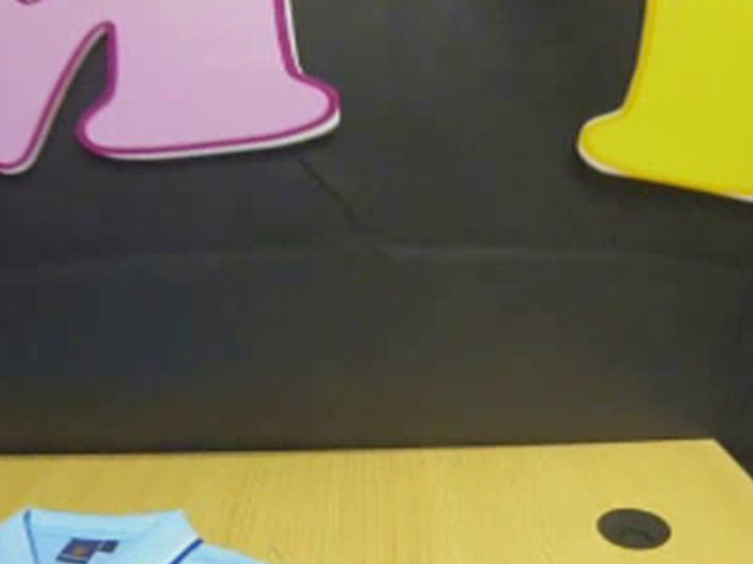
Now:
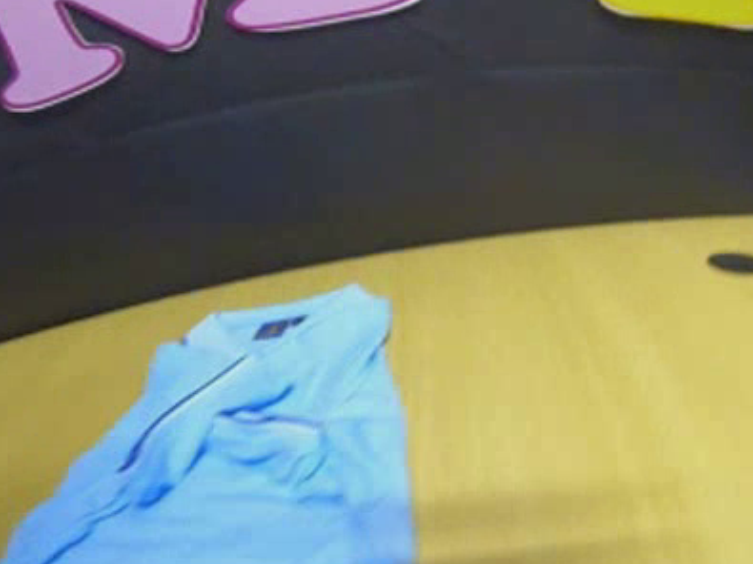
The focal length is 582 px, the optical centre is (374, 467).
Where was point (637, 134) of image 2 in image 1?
[562, 344]
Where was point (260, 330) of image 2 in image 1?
[66, 548]
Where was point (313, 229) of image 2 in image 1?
[146, 418]
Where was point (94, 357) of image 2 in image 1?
out of view
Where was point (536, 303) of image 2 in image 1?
out of view
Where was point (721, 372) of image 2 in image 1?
out of view
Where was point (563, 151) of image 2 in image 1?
[461, 360]
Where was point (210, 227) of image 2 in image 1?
[36, 396]
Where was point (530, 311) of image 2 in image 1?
out of view
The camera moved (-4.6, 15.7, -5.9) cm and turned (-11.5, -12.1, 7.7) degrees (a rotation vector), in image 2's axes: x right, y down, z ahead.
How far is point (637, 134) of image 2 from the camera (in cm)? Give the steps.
Match in image 1: (562, 344)
Lens distortion: too large to triangulate
Depth by eye ≈ 43.1 cm
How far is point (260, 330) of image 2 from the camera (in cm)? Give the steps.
Match in image 1: (66, 548)
Lens distortion: too large to triangulate
Depth by eye ≈ 49.7 cm
